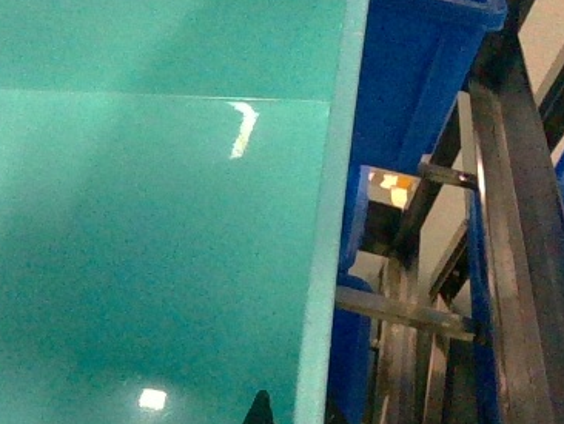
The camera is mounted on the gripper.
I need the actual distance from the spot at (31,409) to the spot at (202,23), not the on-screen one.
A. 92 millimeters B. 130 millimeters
B
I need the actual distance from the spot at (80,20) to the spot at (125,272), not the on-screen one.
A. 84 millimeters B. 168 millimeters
A
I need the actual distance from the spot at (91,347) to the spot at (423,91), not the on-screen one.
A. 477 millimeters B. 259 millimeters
A
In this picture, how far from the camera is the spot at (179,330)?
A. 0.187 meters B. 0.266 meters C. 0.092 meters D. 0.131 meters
A
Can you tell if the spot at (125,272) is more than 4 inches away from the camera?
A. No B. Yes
B
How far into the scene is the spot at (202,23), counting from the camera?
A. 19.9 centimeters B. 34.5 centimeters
A
